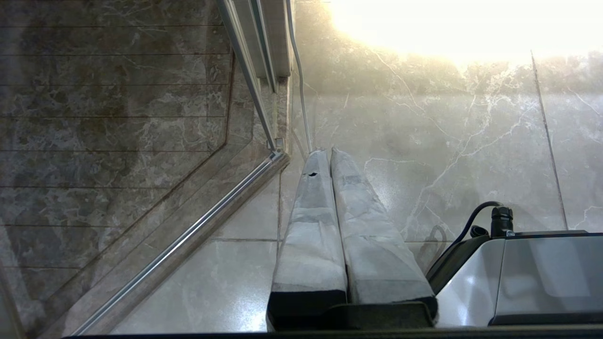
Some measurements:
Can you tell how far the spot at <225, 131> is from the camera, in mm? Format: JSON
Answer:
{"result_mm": 614}
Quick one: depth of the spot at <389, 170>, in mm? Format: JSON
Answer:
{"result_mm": 619}
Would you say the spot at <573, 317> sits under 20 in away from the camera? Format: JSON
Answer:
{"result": true}
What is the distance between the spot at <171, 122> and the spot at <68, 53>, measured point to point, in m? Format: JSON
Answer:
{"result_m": 0.29}
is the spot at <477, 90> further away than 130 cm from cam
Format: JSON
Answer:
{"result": false}
